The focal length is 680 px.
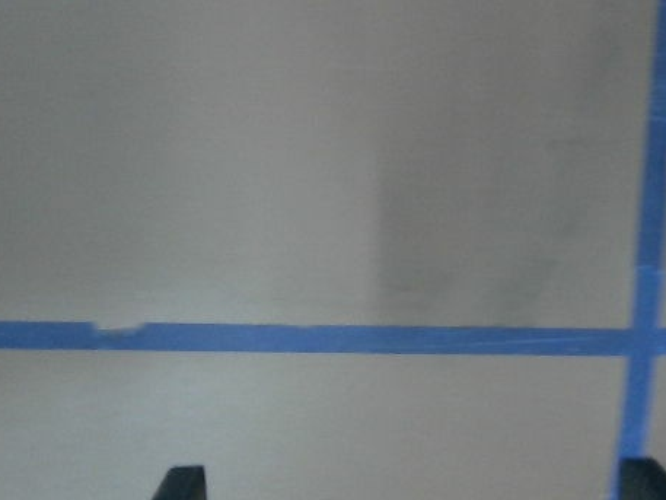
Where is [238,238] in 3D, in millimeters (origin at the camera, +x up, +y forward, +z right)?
(4, 229, -32)

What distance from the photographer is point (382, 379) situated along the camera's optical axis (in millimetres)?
236

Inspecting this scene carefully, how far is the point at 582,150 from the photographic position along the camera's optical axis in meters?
0.222

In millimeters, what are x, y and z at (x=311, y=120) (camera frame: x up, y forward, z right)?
(43, 222, -7)

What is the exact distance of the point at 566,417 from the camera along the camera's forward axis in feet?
0.779

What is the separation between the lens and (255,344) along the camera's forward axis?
0.772 ft

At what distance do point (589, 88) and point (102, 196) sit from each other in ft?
0.541

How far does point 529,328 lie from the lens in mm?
233

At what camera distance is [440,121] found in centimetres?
22.1

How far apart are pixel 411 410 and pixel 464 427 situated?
0.065ft

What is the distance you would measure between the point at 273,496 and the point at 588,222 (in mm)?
146

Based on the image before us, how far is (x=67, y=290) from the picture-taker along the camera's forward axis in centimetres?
23.3

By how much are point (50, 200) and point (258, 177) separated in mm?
70

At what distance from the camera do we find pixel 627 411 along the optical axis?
9.32 inches

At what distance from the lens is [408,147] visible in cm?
22.3

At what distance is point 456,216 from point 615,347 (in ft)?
0.239

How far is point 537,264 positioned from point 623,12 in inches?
3.42

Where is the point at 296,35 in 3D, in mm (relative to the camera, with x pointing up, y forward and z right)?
(69, 218, -12)
